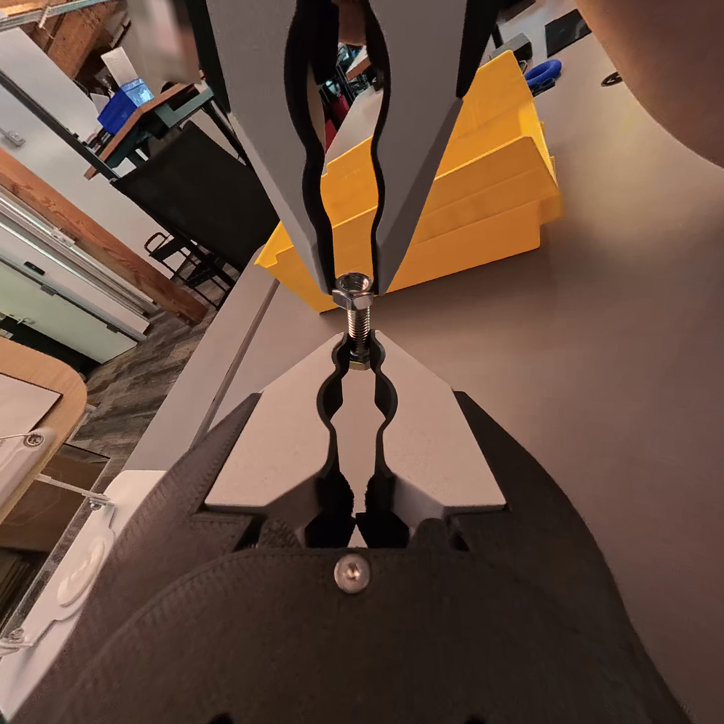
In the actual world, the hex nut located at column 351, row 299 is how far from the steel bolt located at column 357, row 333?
1.9 cm
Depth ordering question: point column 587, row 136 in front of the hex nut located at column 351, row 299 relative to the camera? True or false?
False
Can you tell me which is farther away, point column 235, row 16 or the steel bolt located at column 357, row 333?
The steel bolt located at column 357, row 333
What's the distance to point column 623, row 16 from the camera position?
14.8 cm
